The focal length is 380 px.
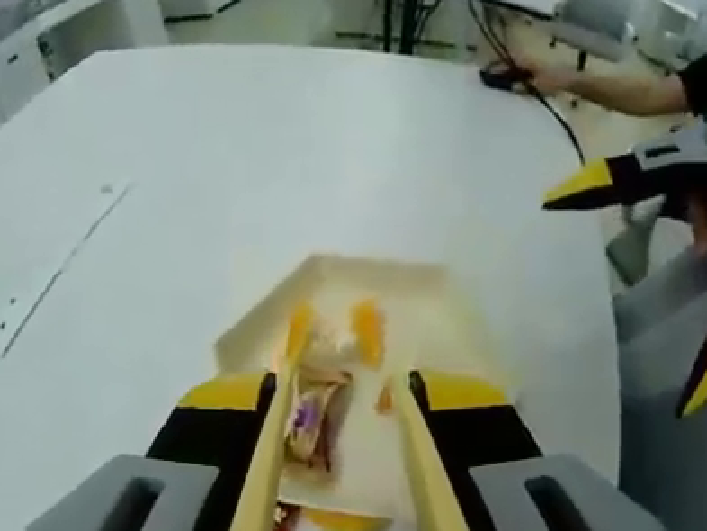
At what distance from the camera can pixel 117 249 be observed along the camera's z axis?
0.361 metres

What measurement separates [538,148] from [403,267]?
0.998 feet

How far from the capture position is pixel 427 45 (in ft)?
7.507

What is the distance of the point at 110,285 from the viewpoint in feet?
1.089

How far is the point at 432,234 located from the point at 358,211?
0.080m

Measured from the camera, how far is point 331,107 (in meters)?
0.521

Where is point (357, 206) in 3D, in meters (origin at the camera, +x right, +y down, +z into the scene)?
(0.004, -0.062, 0.398)

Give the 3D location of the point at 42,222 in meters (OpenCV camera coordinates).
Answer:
(-0.420, -0.041, 0.385)

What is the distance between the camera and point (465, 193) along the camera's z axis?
0.407 meters

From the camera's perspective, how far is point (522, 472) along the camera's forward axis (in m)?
0.062

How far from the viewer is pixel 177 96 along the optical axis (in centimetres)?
56.9

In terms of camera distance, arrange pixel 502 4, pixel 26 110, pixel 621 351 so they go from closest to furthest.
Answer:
pixel 621 351, pixel 502 4, pixel 26 110

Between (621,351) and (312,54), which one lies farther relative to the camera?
(312,54)

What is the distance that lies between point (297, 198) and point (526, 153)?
0.303 m

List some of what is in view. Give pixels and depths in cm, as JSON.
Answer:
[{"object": "tray", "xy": [346, 297], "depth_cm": 31.9}]

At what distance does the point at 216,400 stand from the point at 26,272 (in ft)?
1.424

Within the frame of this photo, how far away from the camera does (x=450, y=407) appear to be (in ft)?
0.289

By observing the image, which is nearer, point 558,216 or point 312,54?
point 558,216
